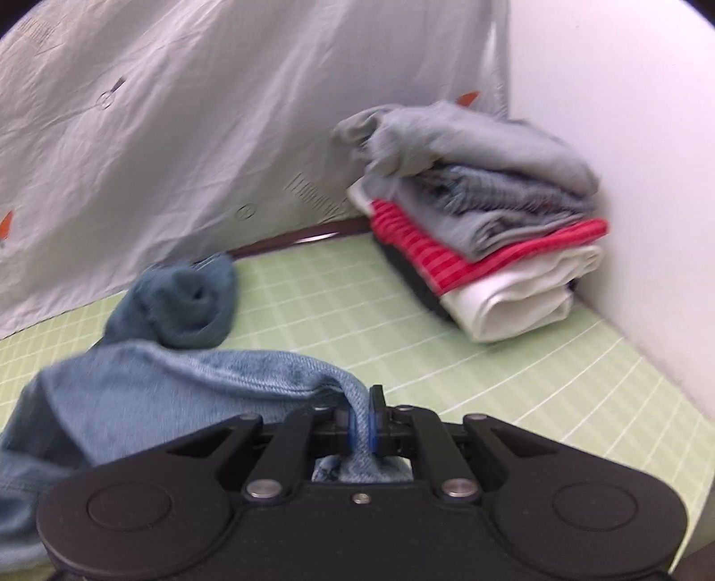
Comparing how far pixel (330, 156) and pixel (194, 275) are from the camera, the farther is pixel (330, 156).
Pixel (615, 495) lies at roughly 0.043 m from the camera.
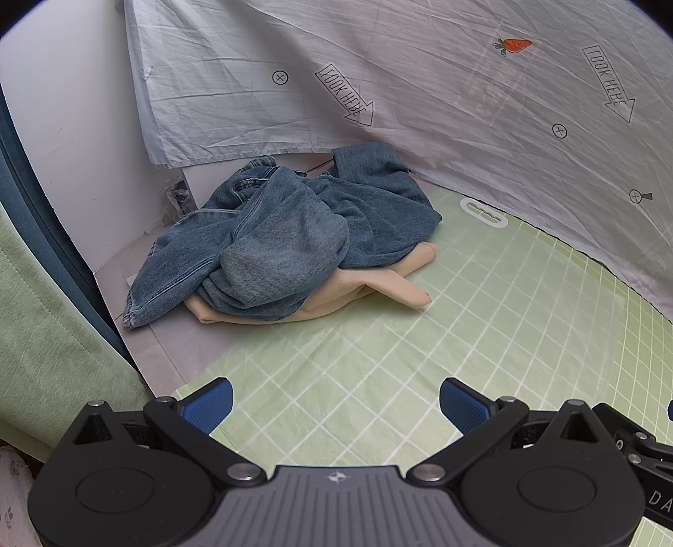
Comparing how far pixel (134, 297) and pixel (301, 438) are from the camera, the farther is pixel (134, 297).
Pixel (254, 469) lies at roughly 0.060 m from the camera.
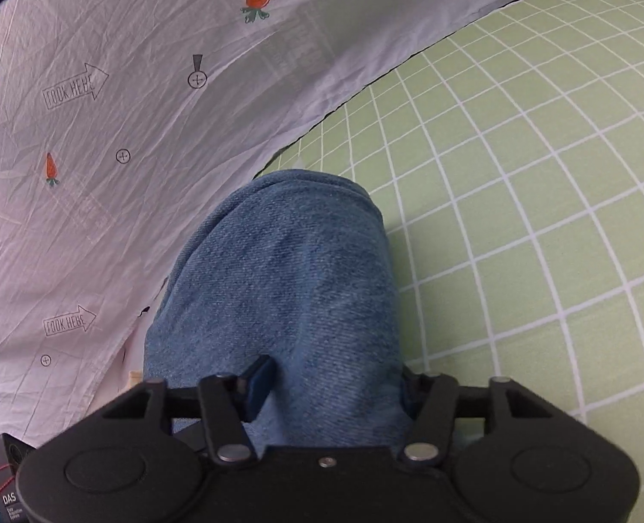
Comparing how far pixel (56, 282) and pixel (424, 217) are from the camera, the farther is pixel (56, 282).
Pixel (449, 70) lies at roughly 0.237 m from the camera.
